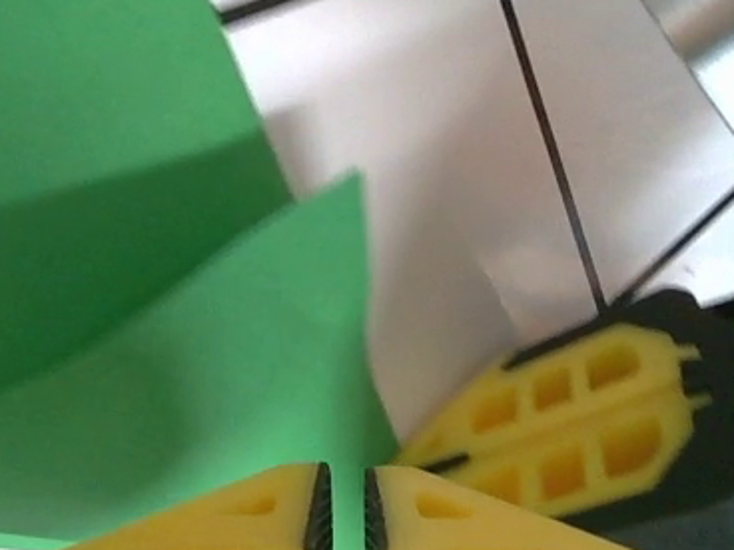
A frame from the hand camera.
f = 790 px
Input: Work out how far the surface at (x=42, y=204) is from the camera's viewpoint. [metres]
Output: 0.116 metres
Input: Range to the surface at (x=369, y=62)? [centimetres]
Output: 15.5 centimetres
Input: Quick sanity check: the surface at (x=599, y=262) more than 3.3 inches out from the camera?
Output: yep
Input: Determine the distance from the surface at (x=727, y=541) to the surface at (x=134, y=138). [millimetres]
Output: 104 millimetres
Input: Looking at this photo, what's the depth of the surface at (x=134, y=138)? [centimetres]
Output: 12.5 centimetres
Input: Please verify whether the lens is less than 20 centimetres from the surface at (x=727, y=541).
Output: yep
